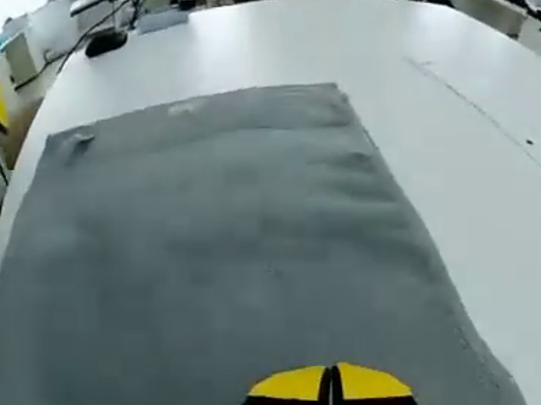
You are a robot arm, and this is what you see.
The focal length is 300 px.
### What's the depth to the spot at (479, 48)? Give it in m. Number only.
0.483

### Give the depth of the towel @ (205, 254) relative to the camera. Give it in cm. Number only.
18.9

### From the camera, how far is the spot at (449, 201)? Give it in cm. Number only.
20.7

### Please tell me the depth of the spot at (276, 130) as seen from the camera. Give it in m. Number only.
0.269

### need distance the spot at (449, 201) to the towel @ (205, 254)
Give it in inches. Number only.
7.2

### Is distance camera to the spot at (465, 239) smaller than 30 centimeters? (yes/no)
Yes

